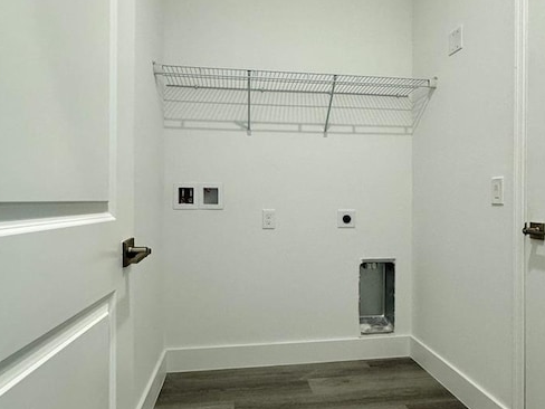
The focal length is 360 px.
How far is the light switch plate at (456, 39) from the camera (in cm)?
189.7
